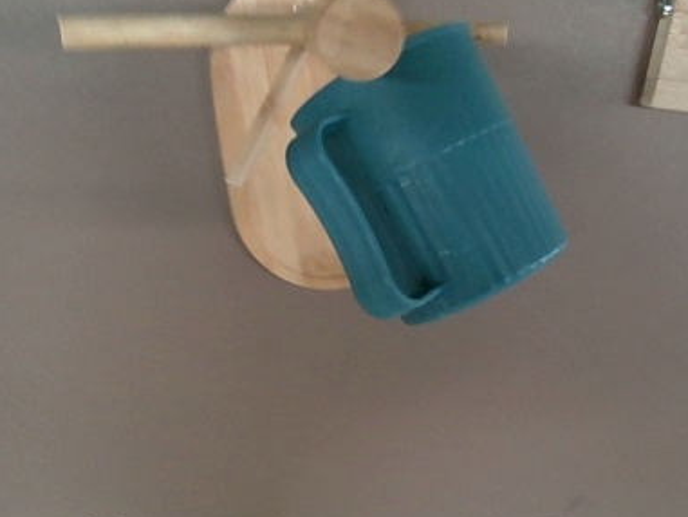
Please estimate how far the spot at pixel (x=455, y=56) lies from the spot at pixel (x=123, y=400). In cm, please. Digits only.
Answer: 40.0
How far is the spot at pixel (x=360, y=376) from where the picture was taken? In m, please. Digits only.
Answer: 0.562
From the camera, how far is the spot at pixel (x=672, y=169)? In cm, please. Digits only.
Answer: 53.6
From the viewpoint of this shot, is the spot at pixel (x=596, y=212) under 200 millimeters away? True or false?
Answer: false
